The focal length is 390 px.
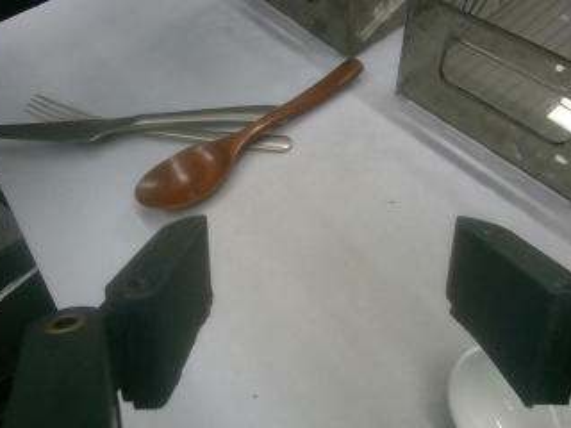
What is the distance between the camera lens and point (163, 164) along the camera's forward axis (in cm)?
24.6

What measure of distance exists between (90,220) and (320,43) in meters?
0.22

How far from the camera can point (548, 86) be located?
186 millimetres

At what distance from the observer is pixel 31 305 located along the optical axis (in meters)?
0.29

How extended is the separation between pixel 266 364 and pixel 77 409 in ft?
0.51

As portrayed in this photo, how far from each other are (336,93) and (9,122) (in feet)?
0.84

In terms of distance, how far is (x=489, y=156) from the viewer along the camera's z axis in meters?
0.24

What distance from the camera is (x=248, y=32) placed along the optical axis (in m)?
0.33

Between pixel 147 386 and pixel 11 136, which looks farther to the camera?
pixel 11 136

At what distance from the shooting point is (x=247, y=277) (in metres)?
0.22

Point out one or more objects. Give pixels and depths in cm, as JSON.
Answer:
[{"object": "wooden spoon", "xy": [211, 161], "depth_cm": 24.5}, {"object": "small white dish", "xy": [489, 402], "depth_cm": 17.5}]

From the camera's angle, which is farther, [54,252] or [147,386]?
[54,252]

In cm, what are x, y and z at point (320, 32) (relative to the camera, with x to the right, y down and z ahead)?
(2.8, -14.5, 30.9)

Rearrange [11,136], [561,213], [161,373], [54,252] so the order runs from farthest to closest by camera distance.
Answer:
[11,136] → [54,252] → [561,213] → [161,373]

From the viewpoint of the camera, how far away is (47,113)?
0.29 m

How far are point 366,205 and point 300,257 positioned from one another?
0.170 ft

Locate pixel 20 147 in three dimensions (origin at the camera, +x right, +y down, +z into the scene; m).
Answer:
(-0.200, -0.050, 0.295)

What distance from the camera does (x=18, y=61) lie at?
1.139 ft
